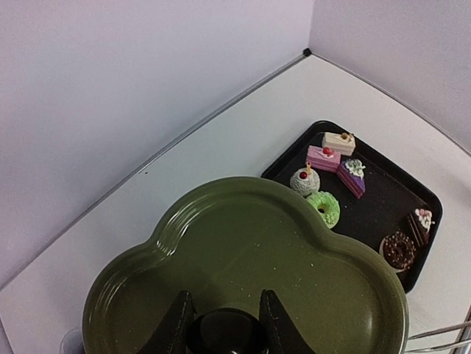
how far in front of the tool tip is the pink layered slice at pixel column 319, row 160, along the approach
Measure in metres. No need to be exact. I'd say 0.36 metres.
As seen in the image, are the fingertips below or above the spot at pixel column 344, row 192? The fingertips appear below the spot at pixel column 344, row 192 in the image.
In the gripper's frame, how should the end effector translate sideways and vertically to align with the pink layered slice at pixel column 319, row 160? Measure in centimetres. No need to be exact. It's 17 centimetres to the right and 9 centimetres down in the gripper's frame.
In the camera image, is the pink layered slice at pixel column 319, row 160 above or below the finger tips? In the camera image, the pink layered slice at pixel column 319, row 160 is above the finger tips.
